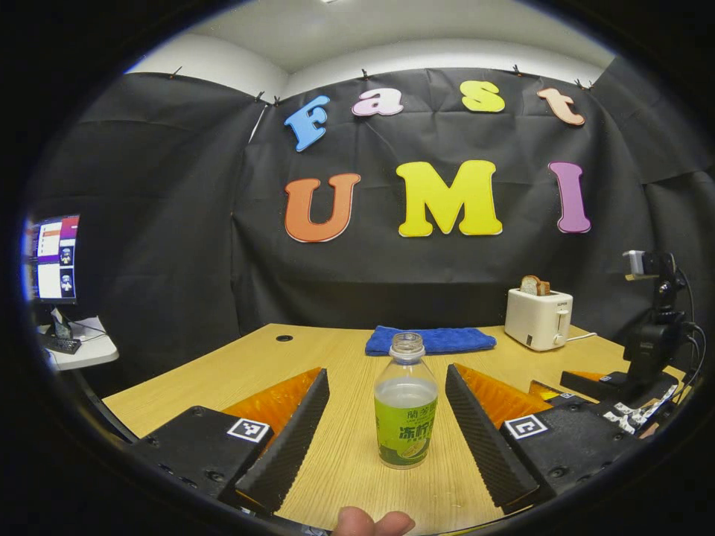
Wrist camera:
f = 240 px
Identify whichever of the surface at column 335, row 442 and the surface at column 464, row 228 lies farther from the camera. Tell me briefly.
I think the surface at column 464, row 228.
Locate the wooden table with one point.
column 222, row 372
Depth reading at the surface at column 566, row 164? No need to be exact. Tell me briefly.
Depth: 544 mm.
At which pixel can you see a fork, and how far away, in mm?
I'd need a view that shows the fork, and this one doesn't.
